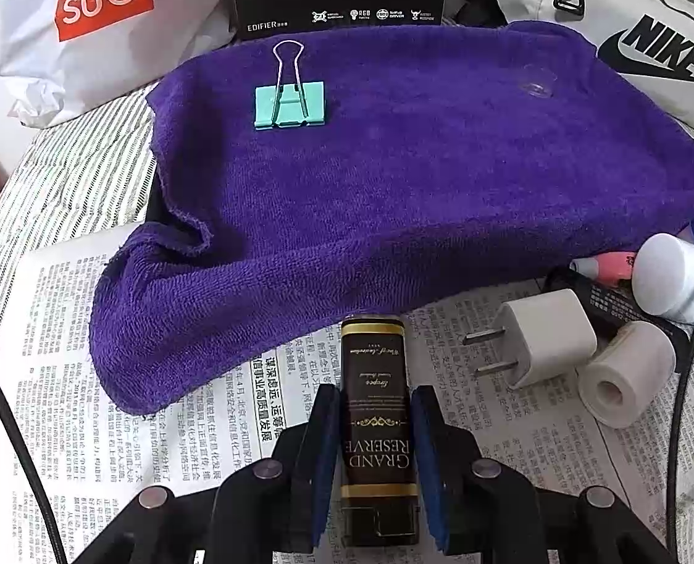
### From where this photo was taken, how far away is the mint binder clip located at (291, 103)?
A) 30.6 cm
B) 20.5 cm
B

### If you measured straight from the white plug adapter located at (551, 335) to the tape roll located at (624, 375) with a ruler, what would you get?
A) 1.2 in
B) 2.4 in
A

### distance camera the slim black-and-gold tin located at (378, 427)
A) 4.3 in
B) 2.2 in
A

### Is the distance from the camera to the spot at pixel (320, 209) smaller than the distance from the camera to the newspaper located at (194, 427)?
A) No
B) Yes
A

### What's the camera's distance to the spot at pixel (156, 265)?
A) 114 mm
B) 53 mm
A

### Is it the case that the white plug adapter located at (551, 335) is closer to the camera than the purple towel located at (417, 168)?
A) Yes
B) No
A

